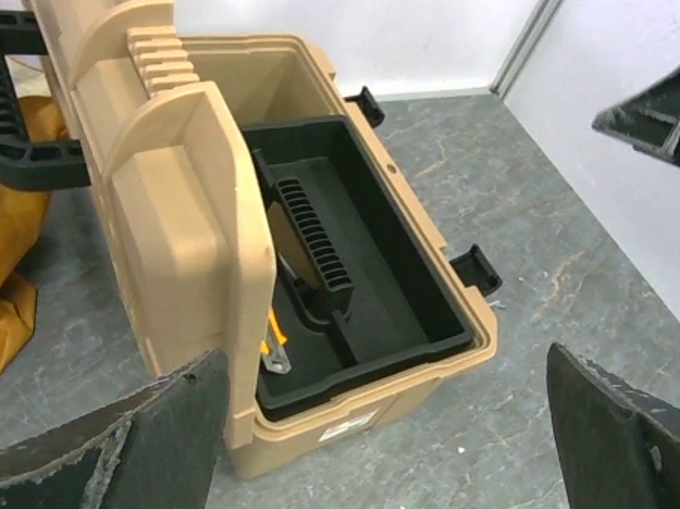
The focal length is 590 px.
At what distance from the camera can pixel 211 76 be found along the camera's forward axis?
0.682 meters

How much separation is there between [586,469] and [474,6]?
959 millimetres

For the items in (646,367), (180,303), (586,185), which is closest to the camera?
(180,303)

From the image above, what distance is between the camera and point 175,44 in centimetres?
25.3

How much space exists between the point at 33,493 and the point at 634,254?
101.9 cm

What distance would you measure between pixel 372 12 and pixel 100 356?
1.975 feet

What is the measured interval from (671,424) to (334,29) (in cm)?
85.5

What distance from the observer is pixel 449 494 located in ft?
1.933

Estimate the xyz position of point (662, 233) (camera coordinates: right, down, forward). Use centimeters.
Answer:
(51.4, -3.4, 89.0)

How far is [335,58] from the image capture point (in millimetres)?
907

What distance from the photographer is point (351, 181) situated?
621 mm

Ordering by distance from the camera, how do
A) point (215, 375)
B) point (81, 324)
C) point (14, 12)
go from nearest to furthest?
point (215, 375)
point (14, 12)
point (81, 324)

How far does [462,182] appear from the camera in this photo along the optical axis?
35.66 inches

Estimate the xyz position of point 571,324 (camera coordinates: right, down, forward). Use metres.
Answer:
(0.322, 0.097, 0.784)

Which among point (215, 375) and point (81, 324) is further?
point (81, 324)

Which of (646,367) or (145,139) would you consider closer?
(145,139)

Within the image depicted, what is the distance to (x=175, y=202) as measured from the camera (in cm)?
22.2

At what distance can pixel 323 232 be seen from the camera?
52.3cm

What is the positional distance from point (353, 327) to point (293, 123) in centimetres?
21.9

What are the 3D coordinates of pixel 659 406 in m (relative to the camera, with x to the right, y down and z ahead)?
(0.056, 0.027, 0.096)

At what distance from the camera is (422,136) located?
94.8cm

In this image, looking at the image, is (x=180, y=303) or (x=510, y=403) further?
(x=510, y=403)

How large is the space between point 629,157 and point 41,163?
871mm
